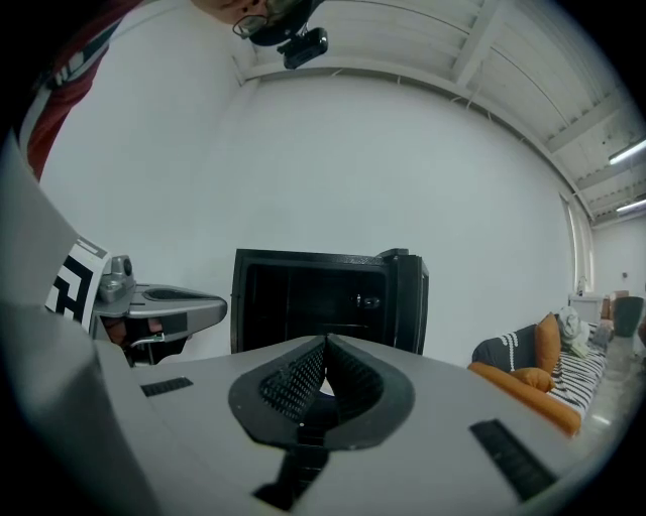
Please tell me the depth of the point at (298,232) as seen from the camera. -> approx. 44.5 cm
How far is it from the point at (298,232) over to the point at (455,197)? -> approx. 63.0 cm
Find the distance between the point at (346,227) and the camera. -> approx. 44.9 cm
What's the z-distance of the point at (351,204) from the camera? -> approx. 46.1 cm
